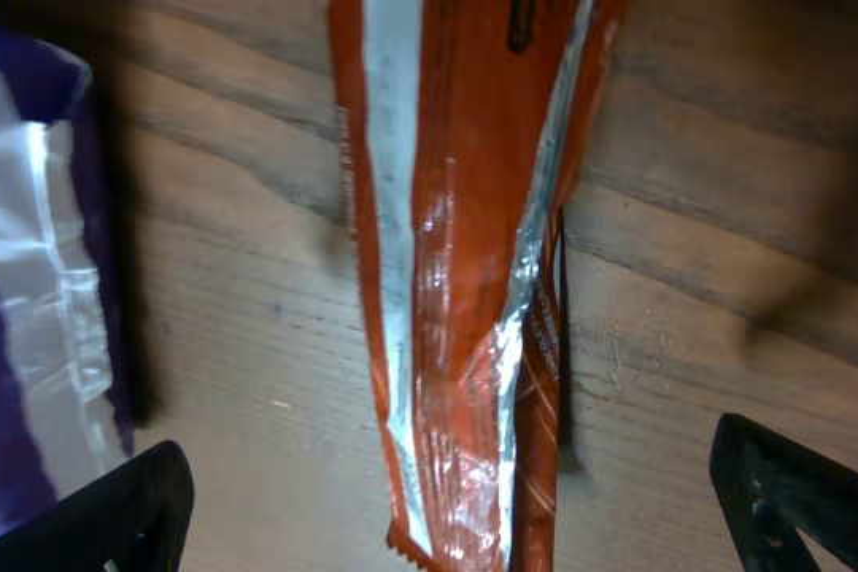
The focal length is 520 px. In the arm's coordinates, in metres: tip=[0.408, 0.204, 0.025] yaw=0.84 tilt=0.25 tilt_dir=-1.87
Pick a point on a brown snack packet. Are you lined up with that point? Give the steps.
Brown snack packet: pixel (469, 73)
Going straight down, the gripper lands at: (439, 455)
Error right in the picture ≈ 0.004 m
Error up in the picture ≈ 0.068 m
Picture right, in the arm's axes = (cos(yaw), sin(yaw)) = (cos(0.84), sin(0.84)) = (0.667, 0.745)
Picture up, in the arm's axes = (-sin(yaw), cos(yaw)) = (-0.745, 0.667)
Move = error right * picture right + error up * picture up = 0.004 * (0.667, 0.745) + 0.068 * (-0.745, 0.667) = (-0.048, 0.048) m
New position = tip + move = (0.408, 0.204) + (-0.048, 0.048) = (0.360, 0.252) m
Distance to move = sqrt((-0.048)^2 + 0.048^2) = 0.068 m
Lined up (within 0.02 m)? 0.068 >= 0.02, so no
